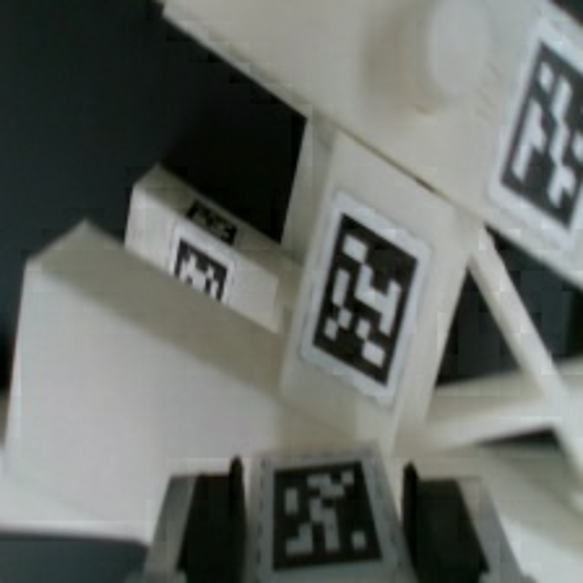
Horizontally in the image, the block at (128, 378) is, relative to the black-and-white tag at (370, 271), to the left.
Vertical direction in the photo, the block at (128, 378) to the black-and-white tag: up.
